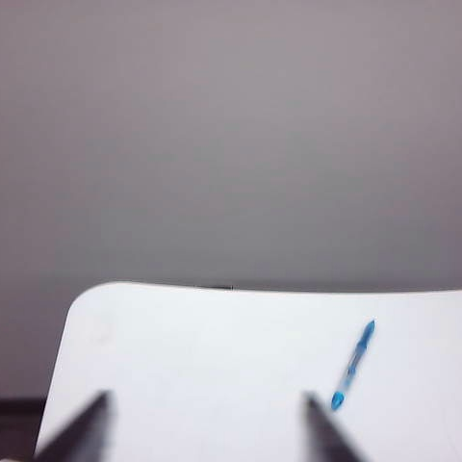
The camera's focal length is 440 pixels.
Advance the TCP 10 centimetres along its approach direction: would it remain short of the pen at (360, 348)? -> yes
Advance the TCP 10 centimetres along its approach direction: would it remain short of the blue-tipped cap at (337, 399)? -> yes
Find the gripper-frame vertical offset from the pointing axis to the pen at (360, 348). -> down: 25.0 centimetres
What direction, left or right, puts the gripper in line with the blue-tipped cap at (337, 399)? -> right
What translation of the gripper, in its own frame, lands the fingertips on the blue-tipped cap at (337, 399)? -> right: 8.8 centimetres, then down: 24.7 centimetres, then forward: 21.1 centimetres
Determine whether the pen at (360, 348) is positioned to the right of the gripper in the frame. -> yes
